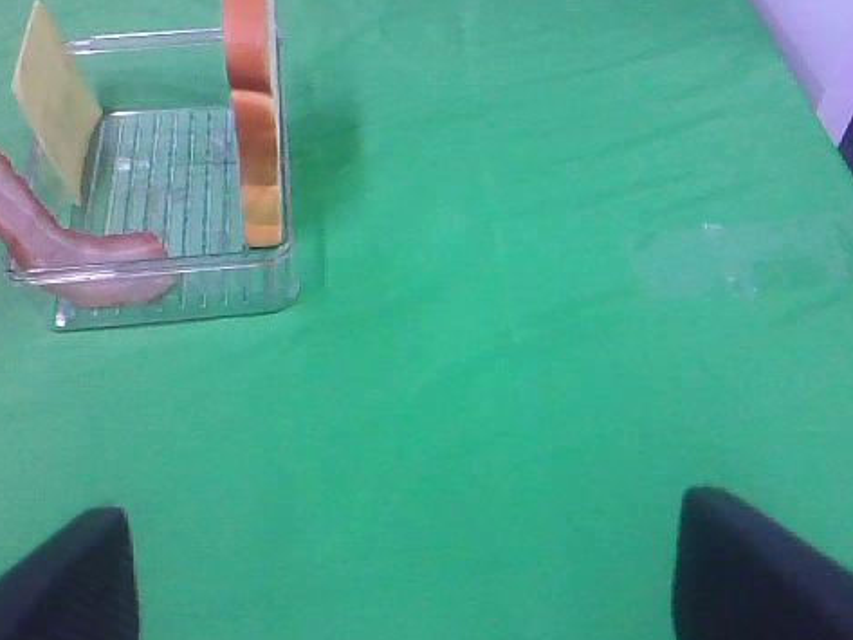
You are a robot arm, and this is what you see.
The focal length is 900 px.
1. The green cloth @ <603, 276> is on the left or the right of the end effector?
That's right.
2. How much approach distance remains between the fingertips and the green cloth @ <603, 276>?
Around 34.7 cm forward.
